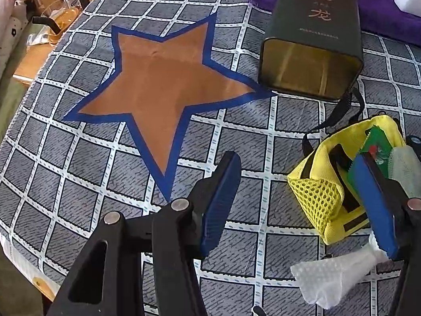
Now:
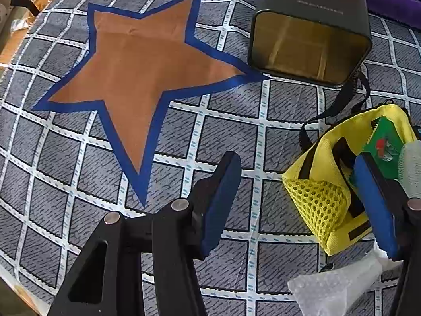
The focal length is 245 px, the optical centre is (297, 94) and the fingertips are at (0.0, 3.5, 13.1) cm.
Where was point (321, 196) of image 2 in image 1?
[318, 192]
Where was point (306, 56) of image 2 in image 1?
[309, 75]
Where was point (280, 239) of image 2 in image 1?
[285, 231]
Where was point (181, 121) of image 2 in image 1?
[201, 131]
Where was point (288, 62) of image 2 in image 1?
[293, 81]
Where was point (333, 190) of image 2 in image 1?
[329, 186]
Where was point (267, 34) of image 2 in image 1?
[274, 56]
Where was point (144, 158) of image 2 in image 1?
[169, 162]
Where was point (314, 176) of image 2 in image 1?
[313, 175]
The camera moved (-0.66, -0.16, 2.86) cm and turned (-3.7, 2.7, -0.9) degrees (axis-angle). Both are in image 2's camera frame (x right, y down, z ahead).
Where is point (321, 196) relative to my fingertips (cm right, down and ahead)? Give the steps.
In image 1: (318, 192)
Lens distortion: small
With the camera's turn undone = (318, 192) rotated by (3.7, -2.7, 0.9) degrees = (305, 174)
Disparity in y = 174 - 196 = -22 px
Pixels from centre = 174 - 94 = 80 px
Depth = (focal length * move down - pixels from centre * move ahead) / disparity = (245 * (-0.16) - 80 * 2.86) / (-22) = (-39.2 - 228.8) / (-22) = -268 / (-22) = 12.2 cm
Right of the camera ~ 1.2 cm
Down from the camera ~ 5.4 cm
From the fingertips = (right, down, depth) - fingertips = (1.2, 5.4, 12.2) - (0.0, 3.5, 13.1) = (1.2, 1.9, -0.9) cm
Would closing now pinch that exact spot? maybe
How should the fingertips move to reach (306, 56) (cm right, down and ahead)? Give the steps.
In image 1: (309, 75)
Lens distortion: small
With the camera's turn undone = (309, 75) rotated by (3.7, -2.7, 0.9) degrees = (298, 59)
Disparity in x = 298 - 306 = -8 px, too small to triangulate
Estimated depth ~ 17.2 cm
Right of the camera = (x - centre x) * depth / focal length = (306 - 297) * 17.2 / 245 = 0.6 cm
Down from the camera = (y - centre y) * depth / focal length = (56 - 94) * 17.2 / 245 = -2.7 cm
From the fingertips = (right, down, depth) - fingertips = (0.6, -2.7, 17.2) - (0.0, 3.5, 13.1) = (0.6, -6.2, 4.1) cm
Would closing now pinch that exact spot? no
